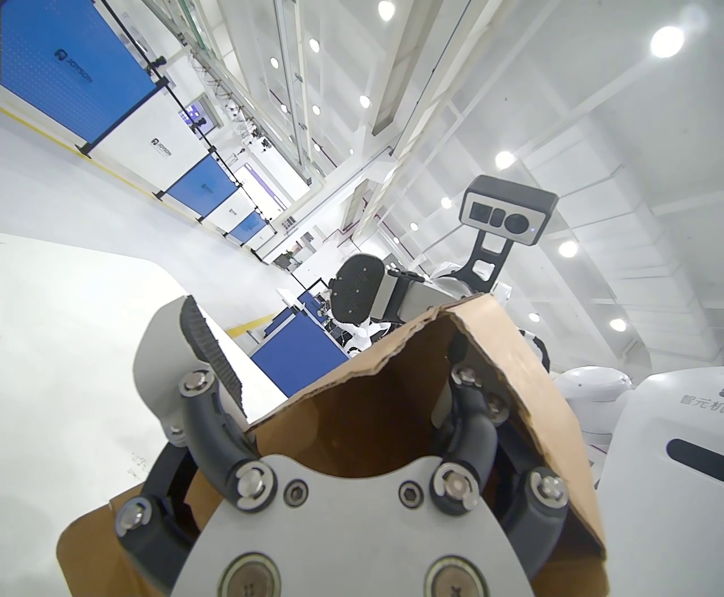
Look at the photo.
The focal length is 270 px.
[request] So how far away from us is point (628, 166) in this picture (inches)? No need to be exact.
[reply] approx. 107 in
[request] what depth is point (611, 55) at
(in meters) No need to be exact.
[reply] approx. 2.12 m
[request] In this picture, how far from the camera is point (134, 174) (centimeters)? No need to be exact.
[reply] approx. 335 cm
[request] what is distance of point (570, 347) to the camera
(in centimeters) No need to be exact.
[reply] approx. 546 cm
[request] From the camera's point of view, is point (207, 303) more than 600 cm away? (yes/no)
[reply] no
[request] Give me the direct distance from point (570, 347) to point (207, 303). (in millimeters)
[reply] approx. 6677 mm
